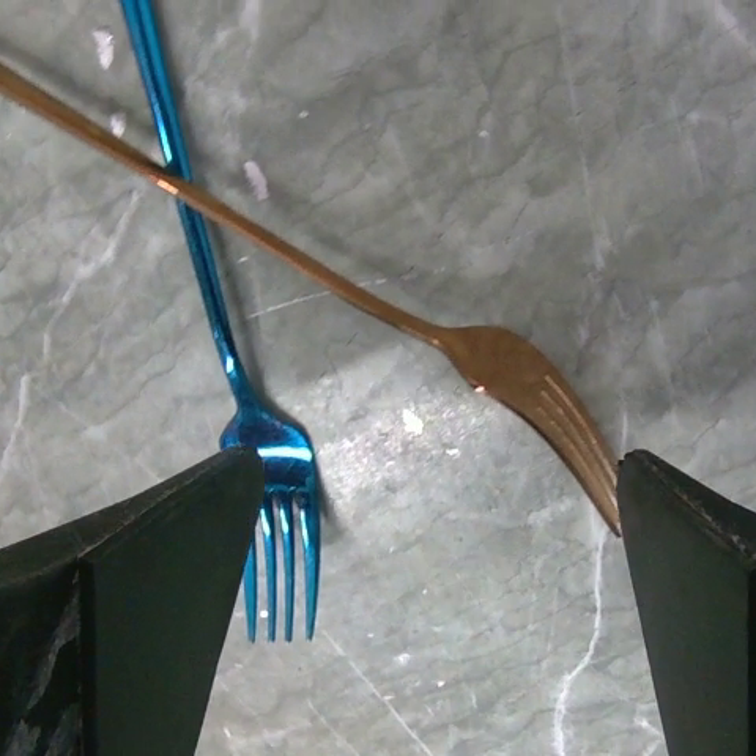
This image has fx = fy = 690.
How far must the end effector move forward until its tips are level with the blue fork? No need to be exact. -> 2 centimeters or so.
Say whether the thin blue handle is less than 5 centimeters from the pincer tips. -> No
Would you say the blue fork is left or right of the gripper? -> Left, no doubt.
